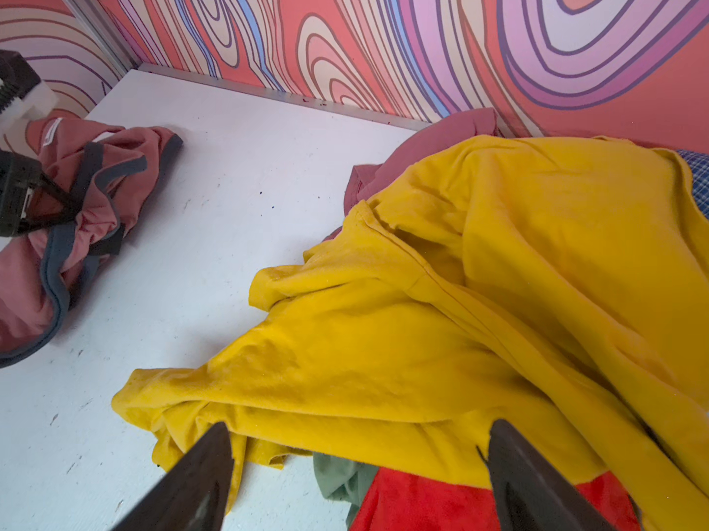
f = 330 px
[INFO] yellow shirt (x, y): (514, 289)
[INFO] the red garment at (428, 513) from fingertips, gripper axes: Right by 44 mm, down by 127 mm, forward by 45 mm.
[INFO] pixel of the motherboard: Motherboard not found.
